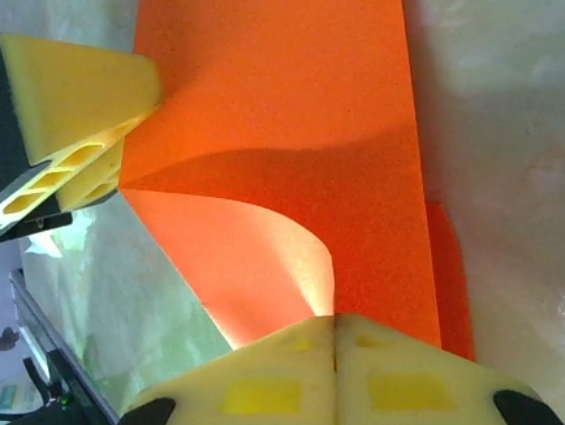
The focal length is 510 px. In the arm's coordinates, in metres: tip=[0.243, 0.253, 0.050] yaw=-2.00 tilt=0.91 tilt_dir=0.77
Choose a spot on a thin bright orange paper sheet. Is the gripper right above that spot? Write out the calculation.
Thin bright orange paper sheet: pixel (271, 26)
Spot straight below the gripper: (443, 289)
Error right in the image ≈ -0.055 m
Error up in the image ≈ 0.061 m
Image right, in the arm's axes = (cos(yaw), sin(yaw)) = (cos(-2.00), sin(-2.00)) = (-0.416, -0.909)
Image up, in the arm's axes = (-sin(yaw), cos(yaw)) = (0.909, -0.416)
Move = error right * image right + error up * image up = -0.055 * (-0.416, -0.909) + 0.061 * (0.909, -0.416) = (0.078, 0.025) m
New position = tip + move = (0.243, 0.253) + (0.078, 0.025) = (0.321, 0.278) m
Distance to move = sqrt(0.078^2 + 0.025^2) = 0.082 m
Lined up (within 0.02 m)? 0.082 >= 0.02, so no
